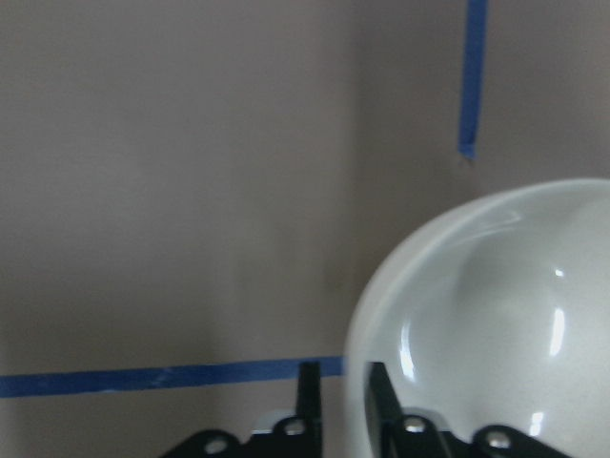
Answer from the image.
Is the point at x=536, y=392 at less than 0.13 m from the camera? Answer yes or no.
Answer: No
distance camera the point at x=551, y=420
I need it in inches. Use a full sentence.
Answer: From the lens, the point at x=551, y=420 is about 7.9 in away.
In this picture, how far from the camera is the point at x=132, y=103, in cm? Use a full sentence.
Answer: Seen from the camera, the point at x=132, y=103 lies at a depth of 17.4 cm.
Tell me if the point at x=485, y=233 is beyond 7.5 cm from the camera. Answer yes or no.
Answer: Yes
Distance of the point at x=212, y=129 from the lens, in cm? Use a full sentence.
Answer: From the viewpoint of this photo, the point at x=212, y=129 is 18.1 cm away.
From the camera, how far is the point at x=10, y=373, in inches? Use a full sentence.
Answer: The distance between the lens and the point at x=10, y=373 is 7.2 in.
